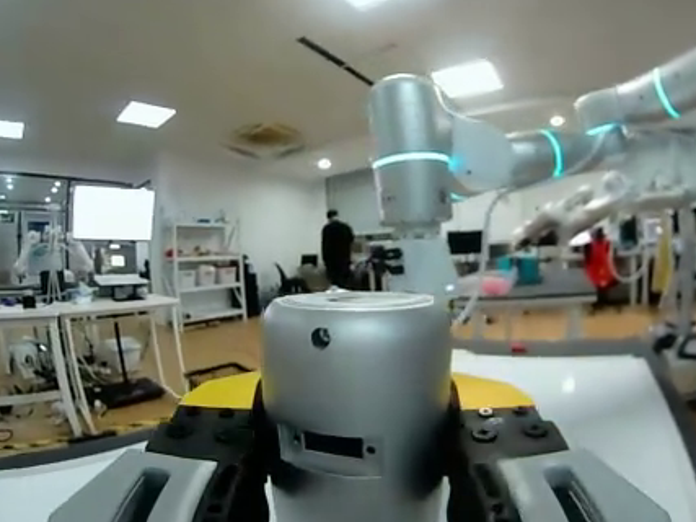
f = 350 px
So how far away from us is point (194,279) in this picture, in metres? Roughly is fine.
Roughly 4.67 metres.

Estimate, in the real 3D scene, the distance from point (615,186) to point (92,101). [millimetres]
Roughly 4381 millimetres.

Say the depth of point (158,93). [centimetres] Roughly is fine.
Roughly 283 centimetres.

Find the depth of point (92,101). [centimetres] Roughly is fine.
Roughly 263 centimetres.

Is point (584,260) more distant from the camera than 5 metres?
No.

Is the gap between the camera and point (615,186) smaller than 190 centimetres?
Yes.

